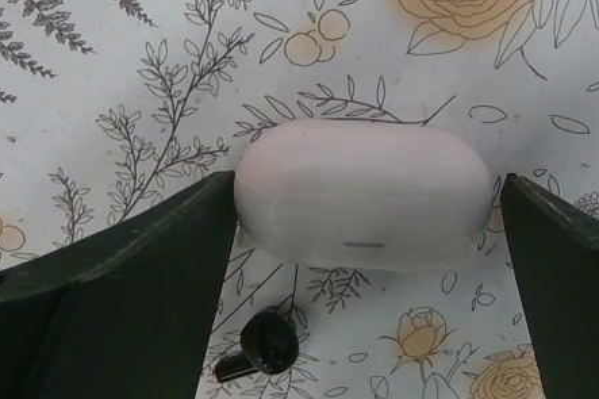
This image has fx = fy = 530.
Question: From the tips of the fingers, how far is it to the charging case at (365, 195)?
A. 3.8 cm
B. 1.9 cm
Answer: B

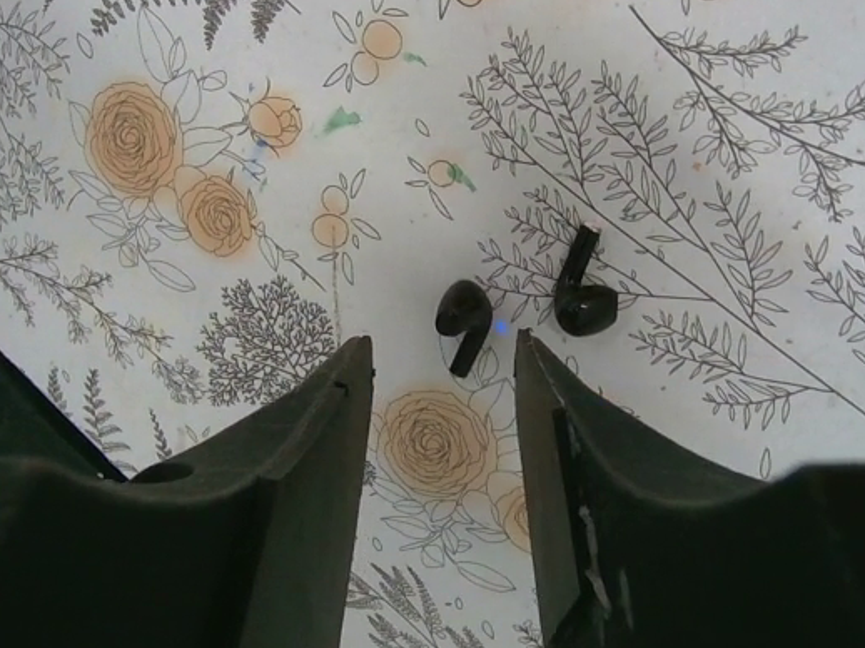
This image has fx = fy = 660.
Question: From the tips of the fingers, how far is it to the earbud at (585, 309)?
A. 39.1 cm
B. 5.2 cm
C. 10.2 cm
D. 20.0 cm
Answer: B

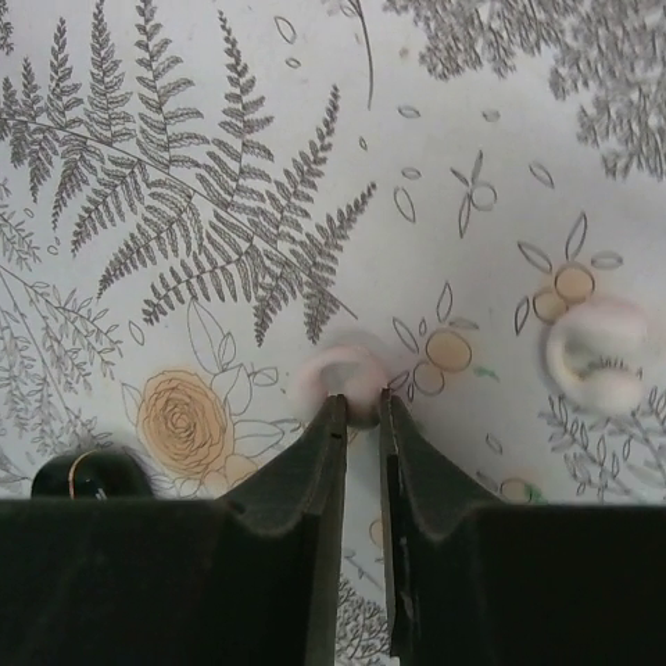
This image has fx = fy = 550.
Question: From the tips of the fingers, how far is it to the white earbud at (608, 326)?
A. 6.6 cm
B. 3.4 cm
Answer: A

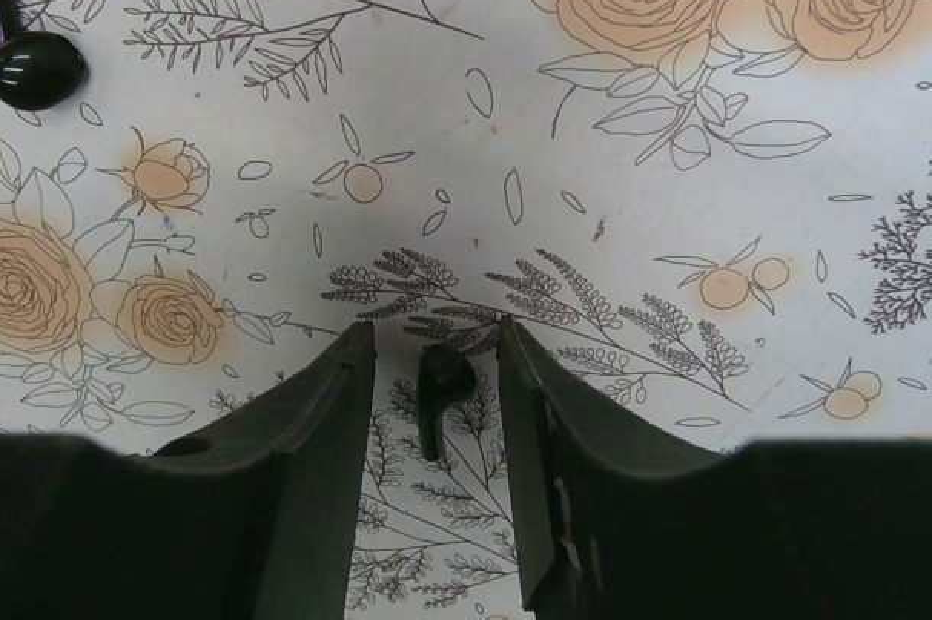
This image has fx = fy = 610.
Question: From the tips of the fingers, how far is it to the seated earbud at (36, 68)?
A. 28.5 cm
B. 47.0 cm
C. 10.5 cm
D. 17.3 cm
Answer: C

